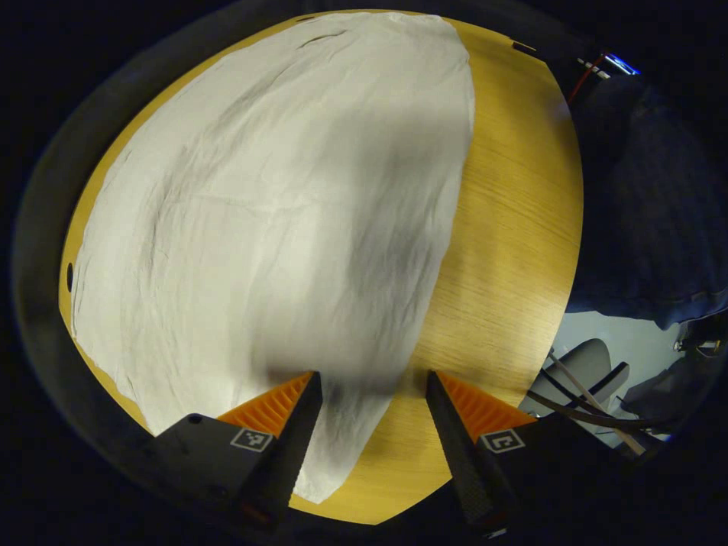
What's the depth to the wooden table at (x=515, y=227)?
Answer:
0.142 meters
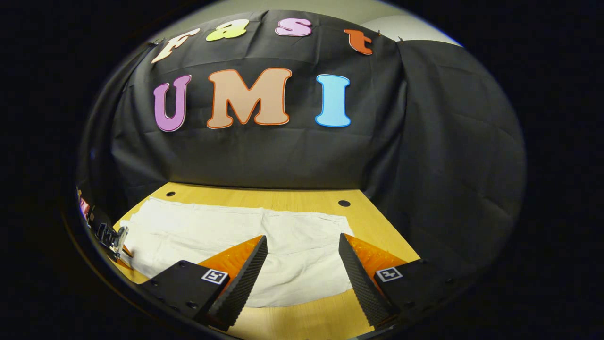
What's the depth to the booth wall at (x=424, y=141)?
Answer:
0.530 meters
